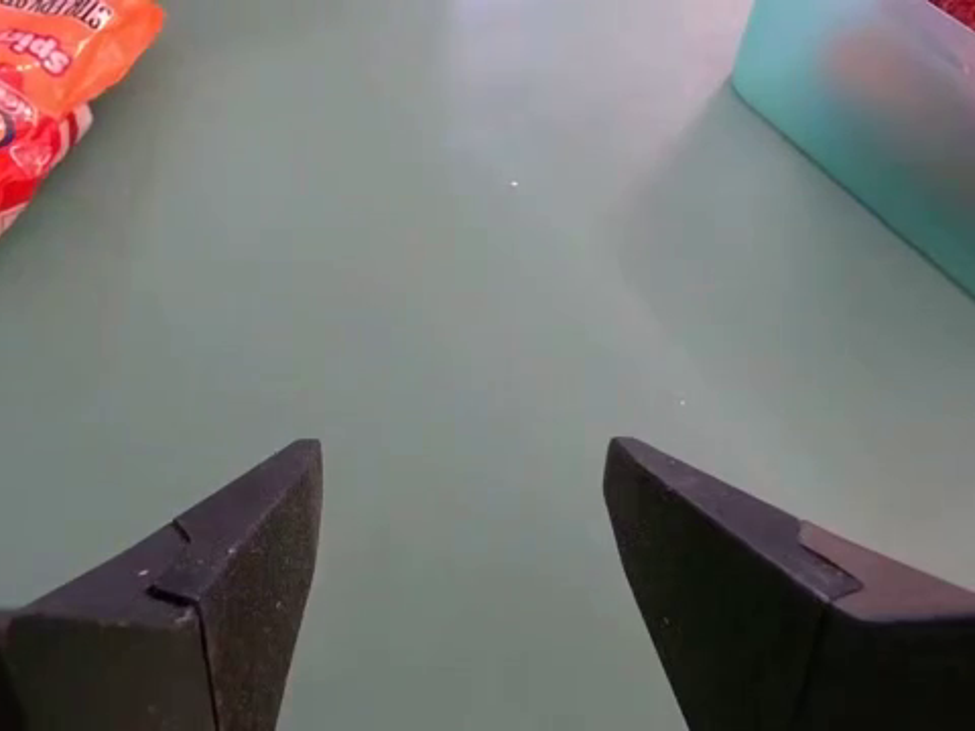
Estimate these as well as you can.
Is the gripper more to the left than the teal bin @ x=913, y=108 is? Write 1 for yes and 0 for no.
1

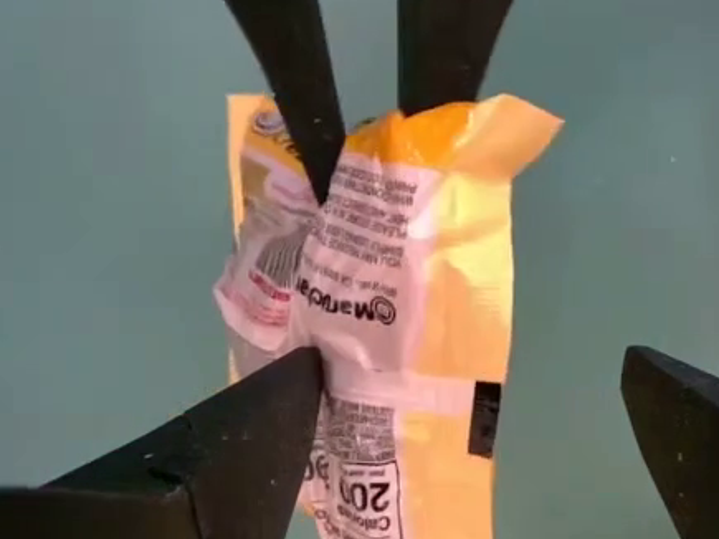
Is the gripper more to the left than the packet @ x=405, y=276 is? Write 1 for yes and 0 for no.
0

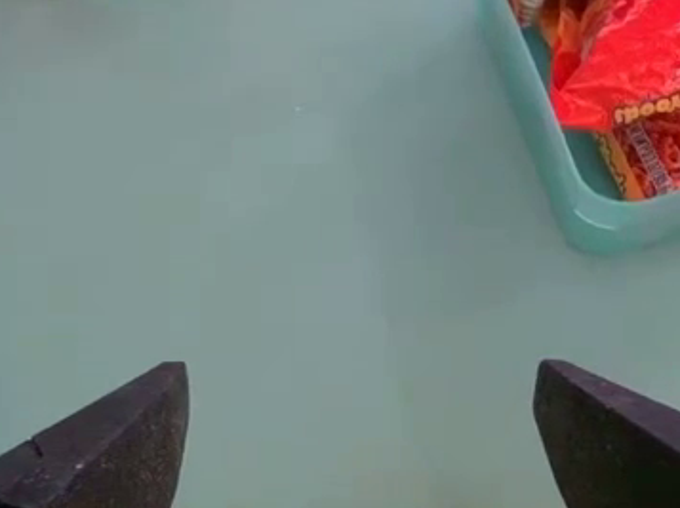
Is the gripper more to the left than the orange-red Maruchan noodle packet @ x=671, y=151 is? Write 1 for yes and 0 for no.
1

